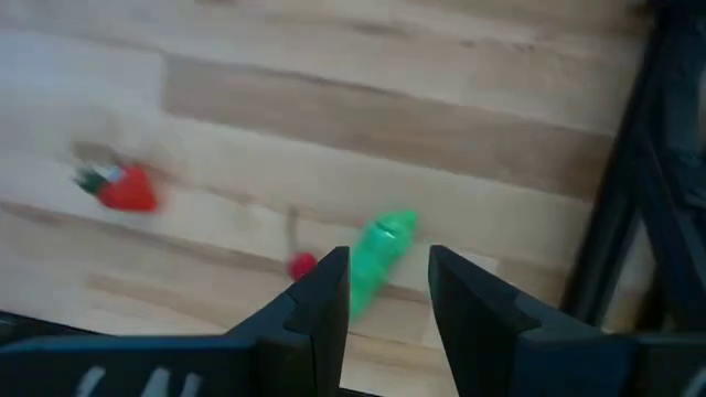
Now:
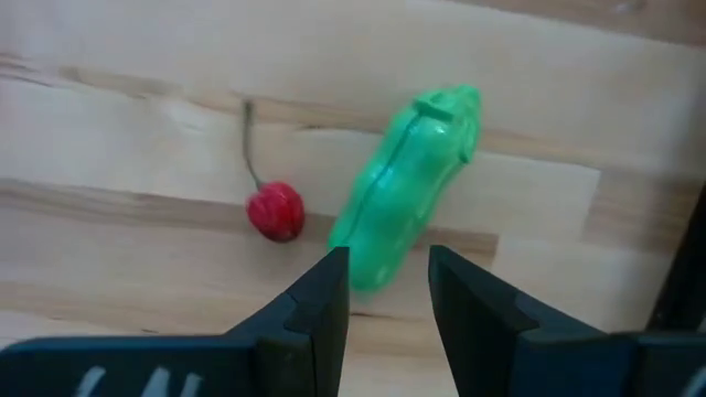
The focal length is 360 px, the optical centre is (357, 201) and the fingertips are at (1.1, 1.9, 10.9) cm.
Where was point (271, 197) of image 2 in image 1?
[301, 260]
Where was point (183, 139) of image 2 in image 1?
[259, 225]
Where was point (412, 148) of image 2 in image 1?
[374, 243]
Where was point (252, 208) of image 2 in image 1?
[289, 264]
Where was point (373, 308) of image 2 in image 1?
[356, 329]
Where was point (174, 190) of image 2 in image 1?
[252, 250]
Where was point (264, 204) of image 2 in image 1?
[296, 263]
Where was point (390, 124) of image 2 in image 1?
[366, 225]
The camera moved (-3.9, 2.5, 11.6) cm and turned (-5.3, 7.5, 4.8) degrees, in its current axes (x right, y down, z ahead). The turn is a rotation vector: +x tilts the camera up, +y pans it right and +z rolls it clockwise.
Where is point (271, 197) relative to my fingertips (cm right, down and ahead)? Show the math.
In image 1: (301, 260)
Lens distortion: small
With the camera's turn undone = (301, 260) rotated by (5.3, -7.5, -4.8) degrees = (256, 234)
Parallax in y = 234 - 197 = 37 px
Pixels from centre = 234 - 201 = 33 px
Depth = (focal length * move down - pixels from centre * move ahead) / parallax = (360 * 2.5 - 33 * 11.6) / 37 = (900 - 382.8) / 37 = 517.2 / 37 = 14.0 cm
Right of the camera = (x - centre x) * depth / focal length = (271 - 357) * 14.0 / 360 = -3.3 cm
Down from the camera = (y - centre y) * depth / focal length = (197 - 201) * 14.0 / 360 = -0.2 cm
From the fingertips = (right, down, depth) - fingertips = (-3.3, -0.2, 14.0) - (1.1, 1.9, 10.9) = (-4.4, -2.1, 3.1) cm
Between the fingers? no
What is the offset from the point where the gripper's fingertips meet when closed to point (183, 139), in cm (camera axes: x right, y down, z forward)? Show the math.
In image 1: (259, 225)
Lens distortion: small
With the camera's turn undone = (259, 225) rotated by (5.3, -7.5, -4.8) degrees = (208, 202)
Parallax in y = 202 - 139 = 63 px
Pixels from centre = 202 - 201 = 1 px
Depth = (focal length * move down - pixels from centre * move ahead) / parallax = (360 * 2.5 - 1 * 11.6) / 63 = (900 - 11.6) / 63 = 888.4 / 63 = 14.1 cm
Right of the camera = (x - centre x) * depth / focal length = (183 - 357) * 14.1 / 360 = -6.8 cm
Down from the camera = (y - centre y) * depth / focal length = (139 - 201) * 14.1 / 360 = -2.4 cm
From the fingertips = (right, down, depth) - fingertips = (-6.8, -2.4, 14.1) - (1.1, 1.9, 10.9) = (-7.9, -4.3, 3.2) cm
Between the fingers? no
